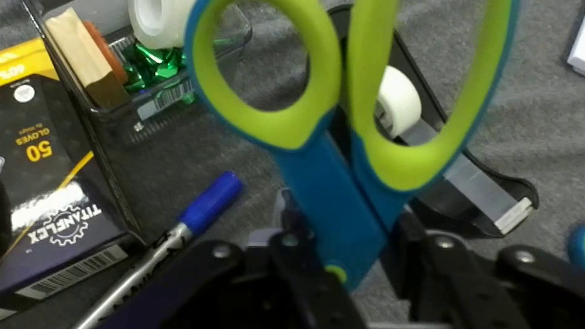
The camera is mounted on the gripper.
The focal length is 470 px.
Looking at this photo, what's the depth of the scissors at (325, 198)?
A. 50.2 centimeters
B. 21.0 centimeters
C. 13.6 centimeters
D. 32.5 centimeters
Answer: C
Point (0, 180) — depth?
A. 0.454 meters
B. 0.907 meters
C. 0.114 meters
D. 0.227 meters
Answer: D
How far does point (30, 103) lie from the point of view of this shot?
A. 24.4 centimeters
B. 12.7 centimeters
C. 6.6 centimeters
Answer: A
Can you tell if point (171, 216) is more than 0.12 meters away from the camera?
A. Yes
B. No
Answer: A
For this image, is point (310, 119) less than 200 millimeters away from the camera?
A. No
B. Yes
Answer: B
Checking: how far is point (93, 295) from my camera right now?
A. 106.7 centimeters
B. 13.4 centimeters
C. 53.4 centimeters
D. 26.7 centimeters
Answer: D
